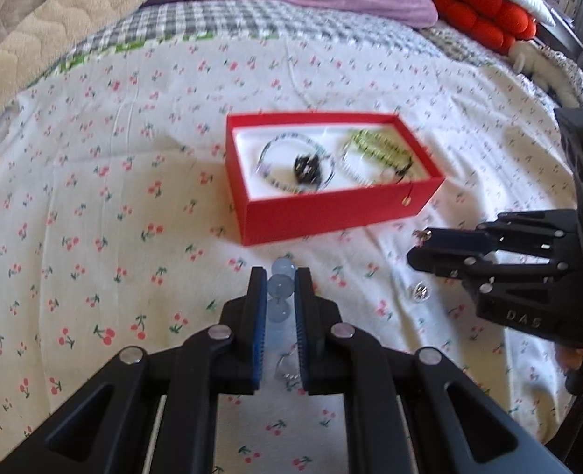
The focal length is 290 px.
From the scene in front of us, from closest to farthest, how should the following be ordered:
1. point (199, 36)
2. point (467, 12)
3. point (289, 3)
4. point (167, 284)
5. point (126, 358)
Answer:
1. point (126, 358)
2. point (167, 284)
3. point (199, 36)
4. point (289, 3)
5. point (467, 12)

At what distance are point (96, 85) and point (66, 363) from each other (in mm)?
321

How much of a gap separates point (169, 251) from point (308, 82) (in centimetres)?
29.2

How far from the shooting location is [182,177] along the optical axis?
23.2 centimetres

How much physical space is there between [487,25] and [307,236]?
0.99 m

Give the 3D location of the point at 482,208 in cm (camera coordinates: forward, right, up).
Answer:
(26.5, 21.2, 2.6)

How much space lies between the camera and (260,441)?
149mm

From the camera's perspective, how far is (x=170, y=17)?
32.3 centimetres

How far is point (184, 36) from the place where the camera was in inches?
11.71

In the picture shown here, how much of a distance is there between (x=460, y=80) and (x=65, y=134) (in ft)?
2.12

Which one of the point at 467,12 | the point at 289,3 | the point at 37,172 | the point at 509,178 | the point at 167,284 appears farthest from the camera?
the point at 467,12

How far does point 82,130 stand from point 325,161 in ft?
0.87

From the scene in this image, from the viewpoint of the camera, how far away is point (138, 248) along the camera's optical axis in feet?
0.65

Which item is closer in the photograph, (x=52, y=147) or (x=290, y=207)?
(x=290, y=207)

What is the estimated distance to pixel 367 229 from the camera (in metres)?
0.25

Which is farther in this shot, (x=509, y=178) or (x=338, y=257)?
(x=509, y=178)

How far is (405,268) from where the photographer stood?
23.7 centimetres

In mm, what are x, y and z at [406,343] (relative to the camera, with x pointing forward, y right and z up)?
(204, 91, -86)

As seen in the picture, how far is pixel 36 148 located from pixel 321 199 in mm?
339

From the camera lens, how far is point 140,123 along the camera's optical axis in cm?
24.2

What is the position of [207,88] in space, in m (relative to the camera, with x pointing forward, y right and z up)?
(0.305, -0.101, 0.179)

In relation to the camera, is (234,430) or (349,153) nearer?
(234,430)

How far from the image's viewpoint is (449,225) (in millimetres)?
269
